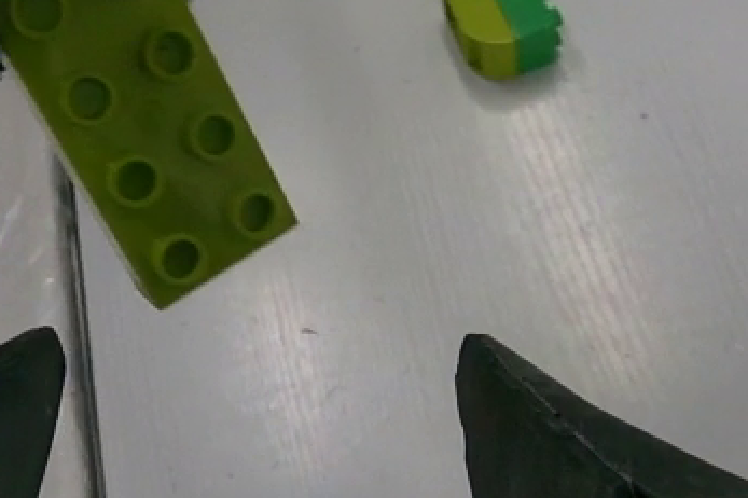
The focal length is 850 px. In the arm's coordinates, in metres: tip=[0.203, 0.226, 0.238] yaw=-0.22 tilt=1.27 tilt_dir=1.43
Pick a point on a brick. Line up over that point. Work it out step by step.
Brick: pixel (139, 106)
Going straight down, the gripper lands at: (417, 487)
Offset right in the image ≈ -0.014 m
Offset up in the image ≈ 0.037 m
Image right, in the arm's axes = (cos(yaw), sin(yaw)) = (cos(-0.22), sin(-0.22)) = (0.976, -0.218)
Image up, in the arm's axes = (-sin(yaw), cos(yaw)) = (0.218, 0.976)
Move = offset right × image right + offset up × image up = -0.014 × (0.976, -0.218) + 0.037 × (0.218, 0.976) = (-0.006, 0.039) m
Target = tip + move = (0.203, 0.226) + (-0.006, 0.039) = (0.197, 0.265) m
Distance to move = √((-0.006)² + 0.039²) = 0.039 m
Lined up already (within 0.02 m)? 0.039 ≥ 0.02, so no
